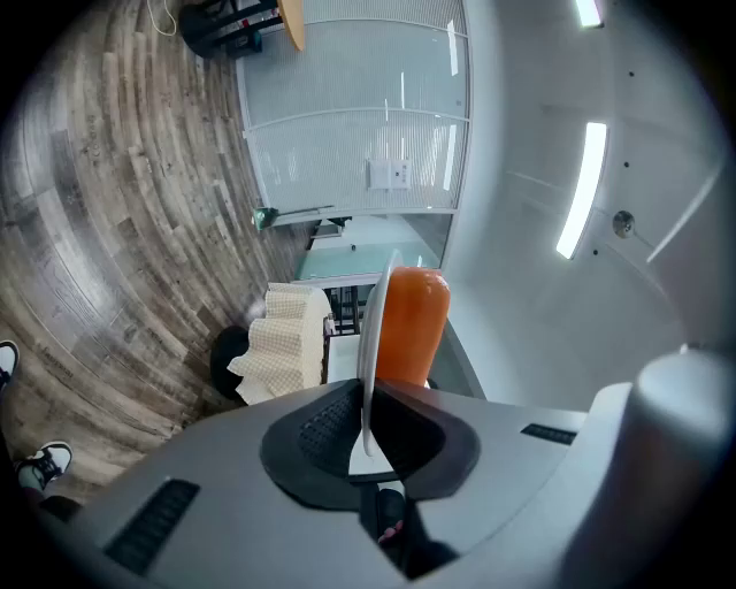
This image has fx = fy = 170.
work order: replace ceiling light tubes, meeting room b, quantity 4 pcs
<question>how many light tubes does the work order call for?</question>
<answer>it calls for 4 pcs.</answer>
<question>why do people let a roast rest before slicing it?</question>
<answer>resting helps the meat hold on to its juices when it's cut.</answer>
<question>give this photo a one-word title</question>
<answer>gripping</answer>
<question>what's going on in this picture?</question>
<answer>a sideways fisheye view from a gripper shows its jaws near a thin white disc and an orange object, in a room with a wood-look floor and glass partitions.</answer>
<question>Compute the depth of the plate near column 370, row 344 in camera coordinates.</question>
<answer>It's about 0.09 m away.</answer>
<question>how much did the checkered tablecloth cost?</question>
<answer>can't tell from the photo</answer>
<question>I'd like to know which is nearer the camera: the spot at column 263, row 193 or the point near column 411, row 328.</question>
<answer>The closer one is the point near column 411, row 328.</answer>
